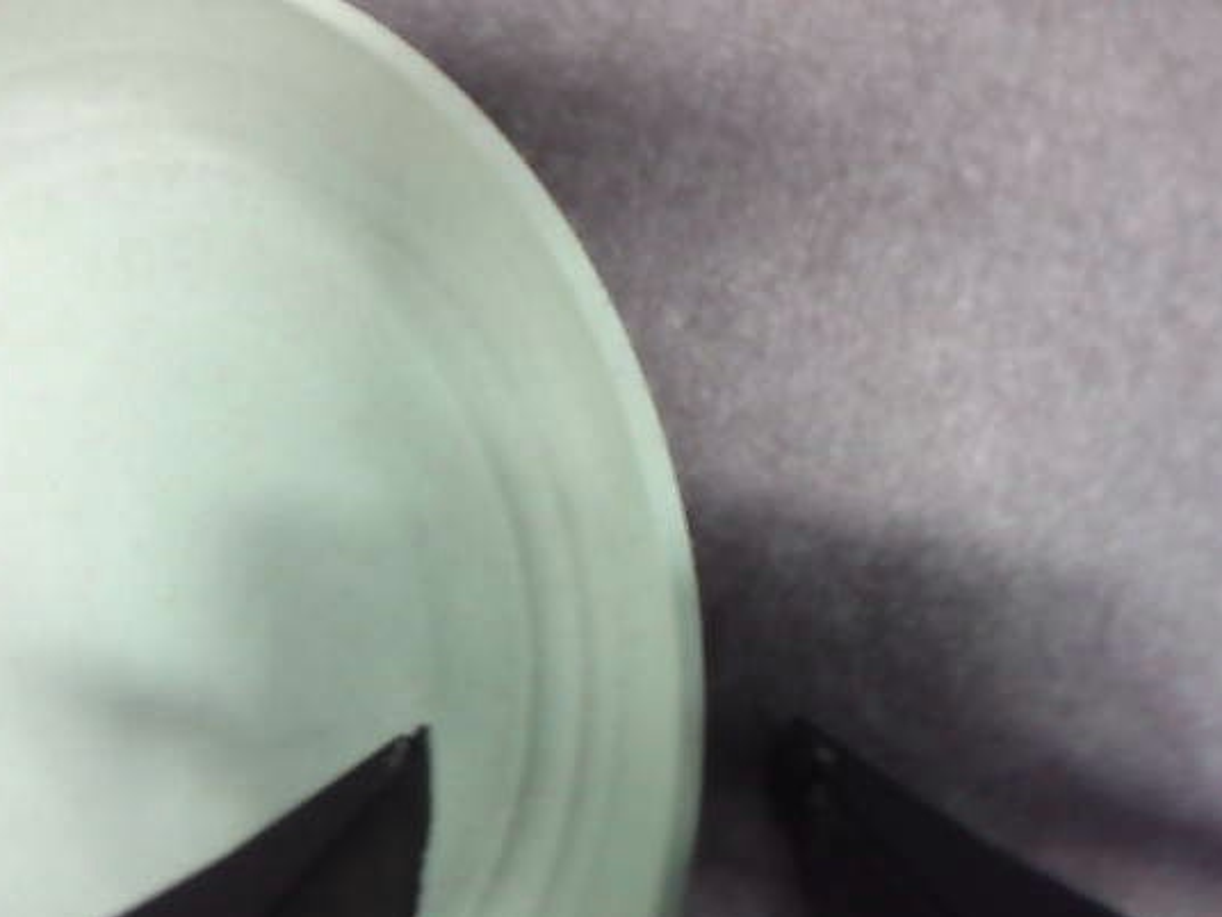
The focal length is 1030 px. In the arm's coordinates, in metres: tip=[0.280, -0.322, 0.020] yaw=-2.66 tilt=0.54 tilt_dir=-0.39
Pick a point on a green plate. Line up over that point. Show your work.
Green plate: at (270, 461)
Spot straight below the gripper: (609, 758)
Gap right in the picture ≈ -0.052 m
Gap up in the picture ≈ 0.041 m
Picture right, in the arm's axes = (cos(yaw), sin(yaw)) = (cos(-2.66), sin(-2.66)) = (-0.886, -0.463)
Picture up, in the arm's axes = (-sin(yaw), cos(yaw)) = (0.463, -0.886)
Move = gap right × picture right + gap up × picture up = -0.052 × (-0.886, -0.463) + 0.041 × (0.463, -0.886) = (0.065, -0.012) m
New position = tip + move = (0.280, -0.322) + (0.065, -0.012) = (0.345, -0.334) m
Length of the move = √(0.065² + (-0.012)²) = 0.066 m
Lined up already (within 0.02 m)? 0.066 ≥ 0.02, so no
